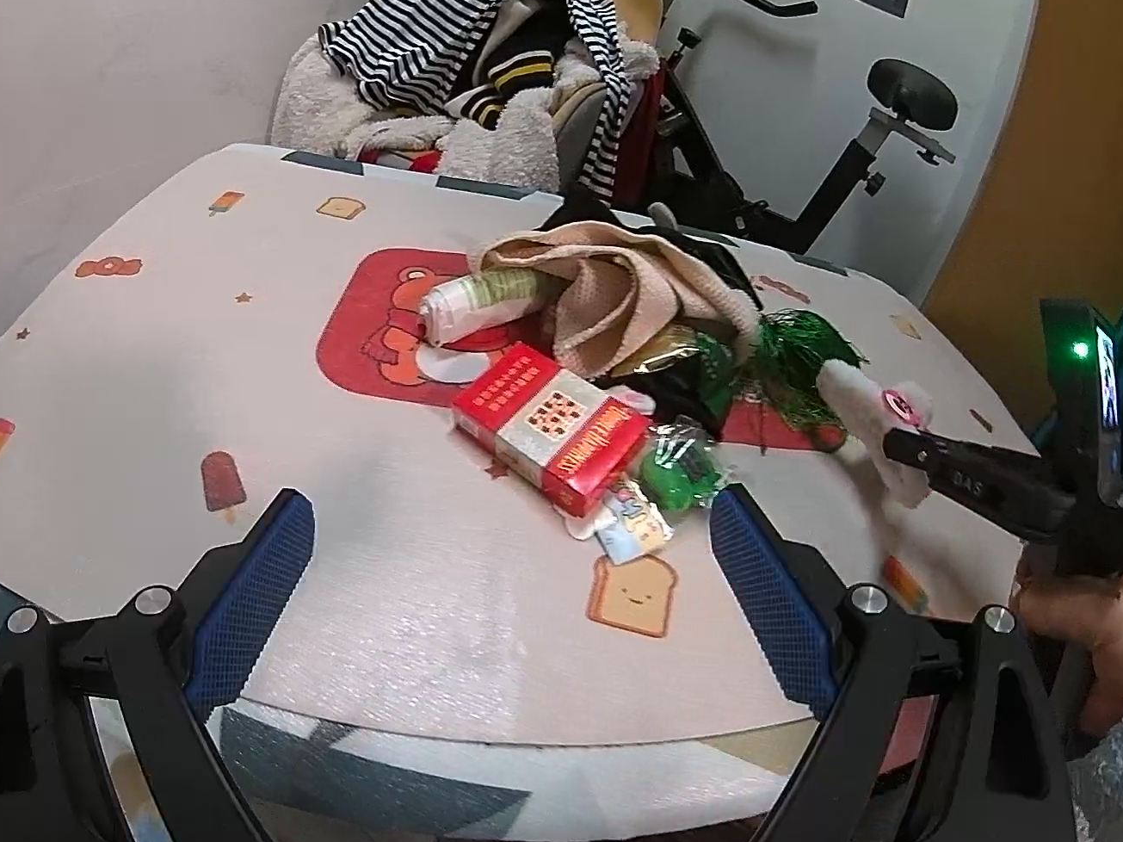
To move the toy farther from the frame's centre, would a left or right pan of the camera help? left
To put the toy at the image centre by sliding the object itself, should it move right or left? left
